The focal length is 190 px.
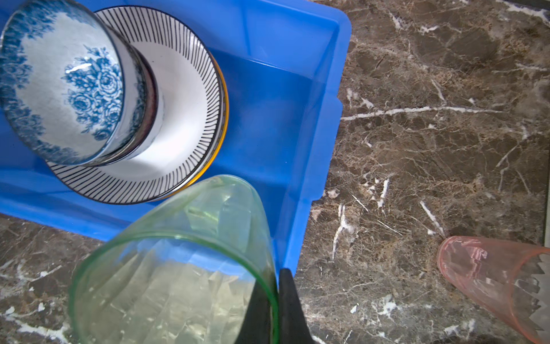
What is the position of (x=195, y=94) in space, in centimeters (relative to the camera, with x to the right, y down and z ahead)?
(-9.5, -8.4, 23.0)

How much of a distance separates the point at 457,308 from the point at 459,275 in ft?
0.25

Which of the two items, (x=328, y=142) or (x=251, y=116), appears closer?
(x=328, y=142)

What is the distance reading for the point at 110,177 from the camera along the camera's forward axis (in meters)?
0.22

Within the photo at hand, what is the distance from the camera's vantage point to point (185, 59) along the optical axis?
9.03 inches

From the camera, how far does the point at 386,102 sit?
0.908 feet

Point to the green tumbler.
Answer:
(178, 268)

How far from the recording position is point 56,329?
0.818 ft

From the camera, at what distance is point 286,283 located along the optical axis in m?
0.08

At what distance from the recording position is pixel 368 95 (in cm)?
27.7

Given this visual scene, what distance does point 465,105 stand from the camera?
0.916 ft

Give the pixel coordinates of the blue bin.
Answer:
[312,119]

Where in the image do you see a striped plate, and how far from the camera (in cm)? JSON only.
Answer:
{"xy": [184, 89], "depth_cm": 23.3}

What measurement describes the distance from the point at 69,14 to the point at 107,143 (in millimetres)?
98

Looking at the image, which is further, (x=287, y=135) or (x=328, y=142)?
(x=287, y=135)

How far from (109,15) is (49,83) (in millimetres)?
94

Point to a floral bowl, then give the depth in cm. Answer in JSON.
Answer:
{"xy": [68, 83], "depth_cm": 18.6}

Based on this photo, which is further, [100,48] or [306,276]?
[306,276]

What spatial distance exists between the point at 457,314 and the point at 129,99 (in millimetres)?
446

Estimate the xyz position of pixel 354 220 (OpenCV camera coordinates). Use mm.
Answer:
(109, 65, 266)

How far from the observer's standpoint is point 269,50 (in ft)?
0.78
